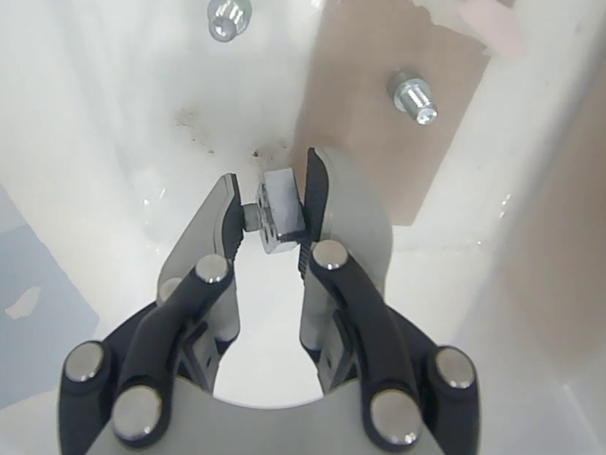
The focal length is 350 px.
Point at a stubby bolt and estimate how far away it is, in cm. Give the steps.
Location: (409, 91)
Edges: (390, 79), (437, 114)
Size in the image = sqrt((437 - 390)^2 + (114 - 79)^2) = 59 px
Real size ≈ 2.0 cm
Depth = focal length * real size / size in the image = 350 * 2.0 / 59 = 11.9 cm
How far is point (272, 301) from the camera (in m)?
0.204
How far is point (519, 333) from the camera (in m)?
0.159
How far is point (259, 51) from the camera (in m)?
0.113
